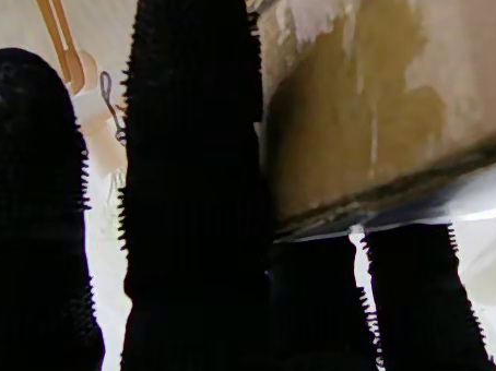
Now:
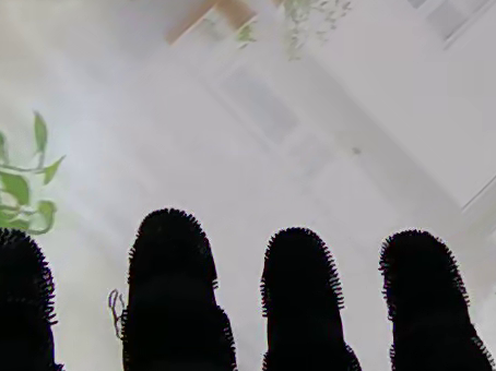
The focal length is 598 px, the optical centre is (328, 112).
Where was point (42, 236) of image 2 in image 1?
out of view
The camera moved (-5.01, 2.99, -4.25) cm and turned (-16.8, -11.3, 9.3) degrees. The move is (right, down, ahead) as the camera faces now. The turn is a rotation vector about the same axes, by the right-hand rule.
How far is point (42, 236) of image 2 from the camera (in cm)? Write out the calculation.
Same point in image 1: out of view, so can't triangulate
Depth by eye ≈ 59.9 cm
